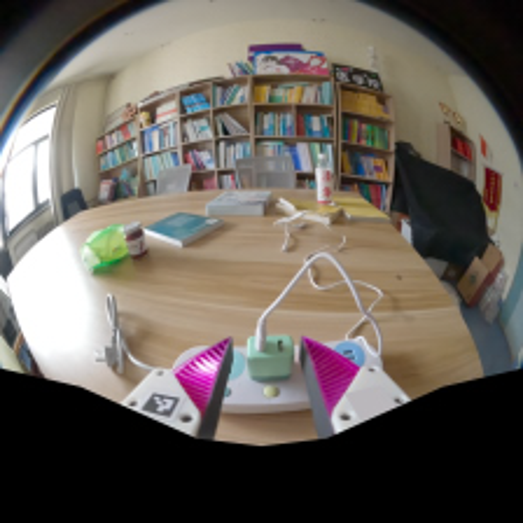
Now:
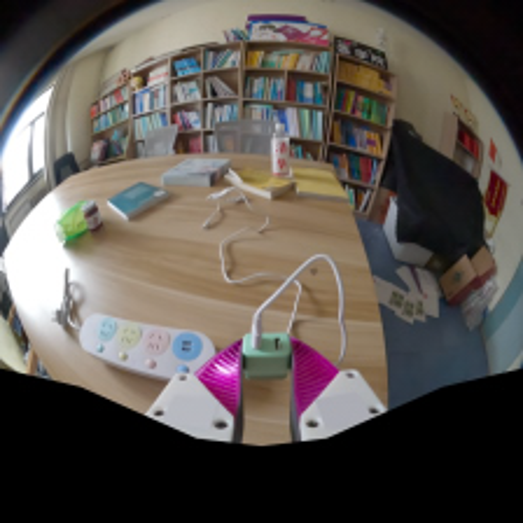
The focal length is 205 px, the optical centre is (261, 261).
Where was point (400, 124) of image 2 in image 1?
[401, 146]
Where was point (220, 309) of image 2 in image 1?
[344, 318]
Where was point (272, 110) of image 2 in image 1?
[283, 147]
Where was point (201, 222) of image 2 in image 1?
[279, 246]
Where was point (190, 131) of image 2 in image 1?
[204, 171]
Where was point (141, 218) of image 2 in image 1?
[199, 244]
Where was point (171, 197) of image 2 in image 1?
[226, 225]
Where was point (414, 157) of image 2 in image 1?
[419, 176]
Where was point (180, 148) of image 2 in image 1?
[194, 188]
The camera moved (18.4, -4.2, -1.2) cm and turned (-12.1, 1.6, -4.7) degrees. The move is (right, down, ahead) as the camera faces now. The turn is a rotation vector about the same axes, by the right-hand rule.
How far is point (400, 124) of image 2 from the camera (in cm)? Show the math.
In image 1: (401, 146)
Lens distortion: too large to triangulate
Estimated depth ≈ 129.6 cm
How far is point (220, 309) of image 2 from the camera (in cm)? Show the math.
In image 1: (344, 318)
Lens distortion: too large to triangulate
Estimated depth ≈ 32.3 cm
